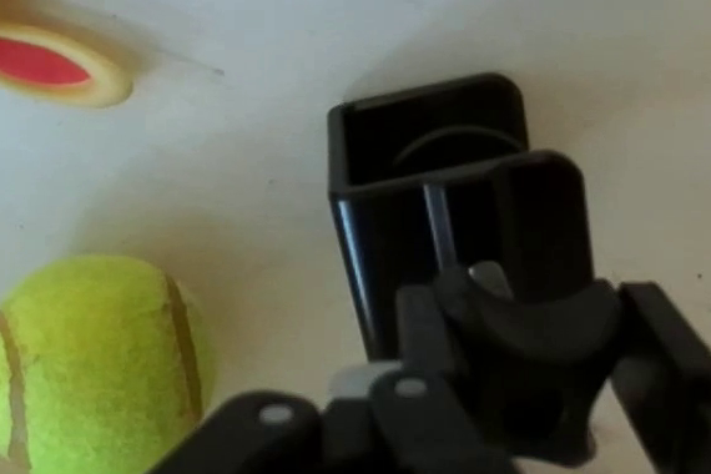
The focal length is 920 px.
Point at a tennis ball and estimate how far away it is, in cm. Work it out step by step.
Pixel: (95, 361)
Edges: (6, 457), (177, 286)
Size in pixels = √((177 − 6)² + (457 − 286)²) = 242 px
Actual size ≈ 5.9 cm
Distance = focal length × actual size ÷ size in pixels = 920 × 5.9 ÷ 242 = 22.4 cm
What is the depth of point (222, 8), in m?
0.243
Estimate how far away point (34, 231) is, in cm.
26.4
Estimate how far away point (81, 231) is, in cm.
26.4
